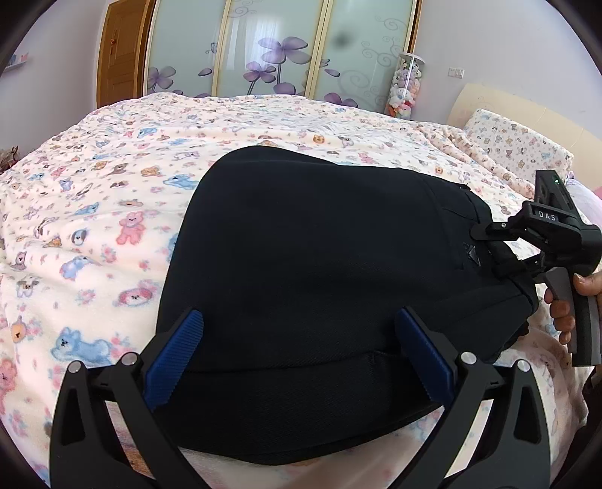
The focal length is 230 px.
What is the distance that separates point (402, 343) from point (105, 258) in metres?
0.216

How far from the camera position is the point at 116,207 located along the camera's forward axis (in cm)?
18.6

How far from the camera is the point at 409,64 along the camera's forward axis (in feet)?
4.599

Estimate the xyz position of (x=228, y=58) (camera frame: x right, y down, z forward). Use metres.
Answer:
(-0.628, -1.644, 1.451)

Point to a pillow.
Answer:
(519, 150)

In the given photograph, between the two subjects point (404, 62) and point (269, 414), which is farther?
point (404, 62)

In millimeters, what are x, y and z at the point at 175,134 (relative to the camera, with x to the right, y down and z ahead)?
(-261, -232, 389)

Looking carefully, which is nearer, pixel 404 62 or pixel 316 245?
pixel 316 245

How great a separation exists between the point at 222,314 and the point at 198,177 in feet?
0.708

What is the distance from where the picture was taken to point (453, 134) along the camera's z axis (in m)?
0.906

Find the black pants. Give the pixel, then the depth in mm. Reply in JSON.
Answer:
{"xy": [320, 263], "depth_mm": 128}

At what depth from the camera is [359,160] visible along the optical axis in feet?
1.295

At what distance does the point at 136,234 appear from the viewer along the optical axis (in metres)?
0.157

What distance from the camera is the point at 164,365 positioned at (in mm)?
65

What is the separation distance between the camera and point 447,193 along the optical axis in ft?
0.655

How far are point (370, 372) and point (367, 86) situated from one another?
7.841 feet

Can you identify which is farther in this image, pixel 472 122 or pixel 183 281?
pixel 472 122

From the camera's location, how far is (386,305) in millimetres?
119

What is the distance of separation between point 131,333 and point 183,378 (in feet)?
0.161

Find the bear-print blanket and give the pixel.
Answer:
(93, 225)
